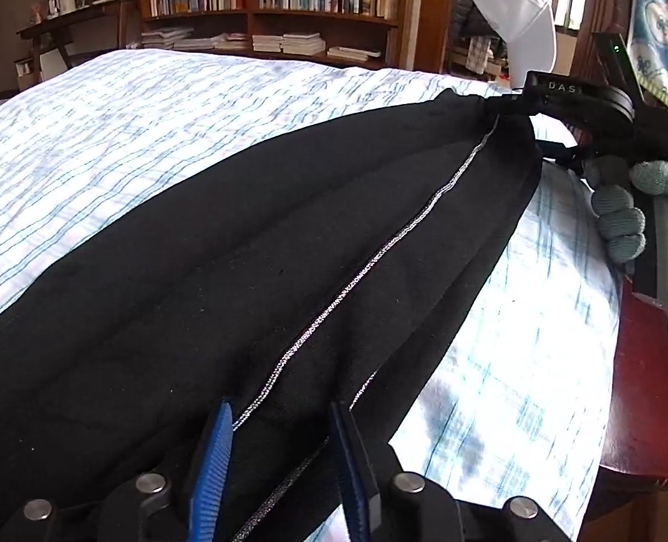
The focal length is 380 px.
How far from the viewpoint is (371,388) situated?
0.132 meters

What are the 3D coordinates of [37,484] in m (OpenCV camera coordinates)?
(-0.092, 0.066, 0.080)

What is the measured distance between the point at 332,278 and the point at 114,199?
20.5 cm

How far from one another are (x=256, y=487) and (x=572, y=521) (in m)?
0.138

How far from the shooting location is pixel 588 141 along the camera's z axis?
11.40 inches

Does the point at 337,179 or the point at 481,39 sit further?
the point at 481,39

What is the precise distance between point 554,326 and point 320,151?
0.171 m

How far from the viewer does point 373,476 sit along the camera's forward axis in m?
0.076

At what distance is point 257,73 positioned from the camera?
512mm

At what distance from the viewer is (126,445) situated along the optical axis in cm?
9.7

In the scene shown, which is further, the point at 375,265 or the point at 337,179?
the point at 337,179

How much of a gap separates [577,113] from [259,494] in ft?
1.052

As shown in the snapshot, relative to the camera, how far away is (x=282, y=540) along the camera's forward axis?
0.300ft

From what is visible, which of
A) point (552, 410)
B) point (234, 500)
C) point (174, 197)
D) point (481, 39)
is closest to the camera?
point (234, 500)

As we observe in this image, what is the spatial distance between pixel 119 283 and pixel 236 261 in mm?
53

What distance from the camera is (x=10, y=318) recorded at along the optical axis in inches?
4.97

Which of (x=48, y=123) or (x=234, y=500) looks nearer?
(x=234, y=500)

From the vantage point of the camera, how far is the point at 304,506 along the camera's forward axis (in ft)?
0.324

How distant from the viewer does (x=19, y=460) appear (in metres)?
0.082

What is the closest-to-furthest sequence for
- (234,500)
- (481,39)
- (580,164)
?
1. (234,500)
2. (580,164)
3. (481,39)

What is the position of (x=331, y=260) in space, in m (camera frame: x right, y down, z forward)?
(-0.001, -0.005, 0.164)

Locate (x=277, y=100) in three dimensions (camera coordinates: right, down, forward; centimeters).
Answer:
(-5.9, -20.0, 41.4)

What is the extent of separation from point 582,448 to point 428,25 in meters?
2.178
